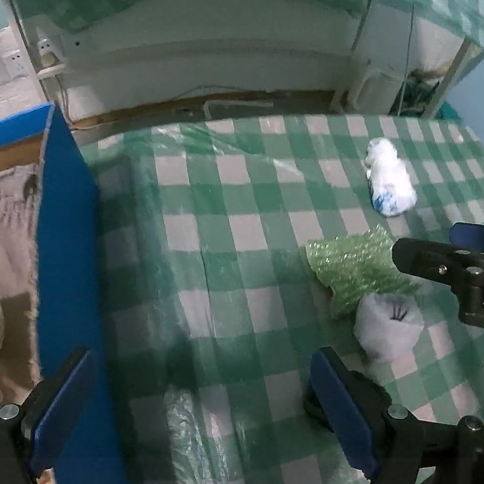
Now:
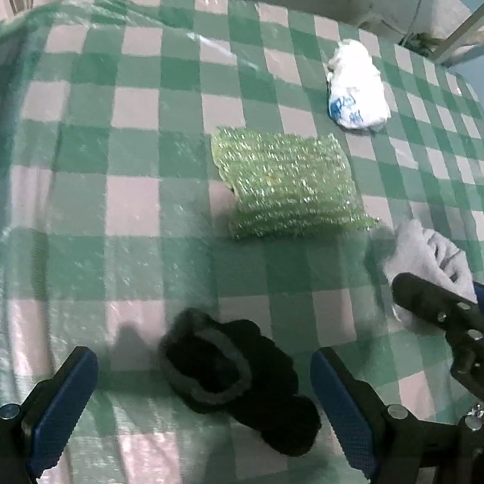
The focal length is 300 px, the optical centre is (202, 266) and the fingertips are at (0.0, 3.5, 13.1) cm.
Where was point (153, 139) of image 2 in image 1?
[267, 257]
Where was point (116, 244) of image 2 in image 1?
[262, 337]
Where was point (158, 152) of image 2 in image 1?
[273, 266]
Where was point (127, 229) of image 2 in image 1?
[267, 326]
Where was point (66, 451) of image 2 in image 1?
out of view
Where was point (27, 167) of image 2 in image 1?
[189, 290]
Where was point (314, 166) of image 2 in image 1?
[373, 255]
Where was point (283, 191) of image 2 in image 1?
[359, 280]
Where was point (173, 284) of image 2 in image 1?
[302, 357]
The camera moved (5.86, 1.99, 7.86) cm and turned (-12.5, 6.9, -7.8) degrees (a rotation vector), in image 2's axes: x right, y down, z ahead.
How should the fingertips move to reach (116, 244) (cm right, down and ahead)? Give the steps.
In image 1: (262, 337)
Lens distortion: small
Corrected for the turn = (262, 337) rotated by (12.5, -6.9, 7.8) degrees = (219, 275)
Disparity in x = 219 - 116 = 103 px
Pixels from centre = 219 - 202 = 17 px
Depth = (focal length * move right - pixels from centre * move ahead) / disparity = (300 * 5.86 - 17 * 7.86) / 103 = (1758 - 133.62) / 103 = 1624.38 / 103 = 15.8 cm
Right of the camera = (x - centre x) * depth / focal length = (116 - 202) * 15.8 / 300 = -4.5 cm
Down from the camera = (y - centre y) * depth / focal length = (244 - 266) * 15.8 / 300 = -1.2 cm
From the fingertips = (right, down, depth) - fingertips = (-4.5, -1.2, 15.8) - (0.0, 3.5, 13.1) = (-4.5, -4.7, 2.7) cm
Between the fingers? no
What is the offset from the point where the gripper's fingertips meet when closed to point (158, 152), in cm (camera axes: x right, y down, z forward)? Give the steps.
In image 1: (273, 266)
Lens distortion: small
Corrected for the turn = (273, 266) rotated by (12.5, -6.9, 7.8) degrees = (241, 208)
Disparity in x = 241 - 158 = 83 px
Pixels from centre = 241 - 202 = 39 px
Depth = (focal length * move right - pixels from centre * move ahead) / disparity = (300 * 5.86 - 39 * 7.86) / 83 = (1758 - 306.54) / 83 = 1451.46 / 83 = 17.5 cm
Right of the camera: about -2.7 cm
Down from the camera: about -7.1 cm
From the fingertips = (right, down, depth) - fingertips = (-2.7, -7.1, 17.5) - (0.0, 3.5, 13.1) = (-2.7, -10.6, 4.4) cm
Between the fingers? no
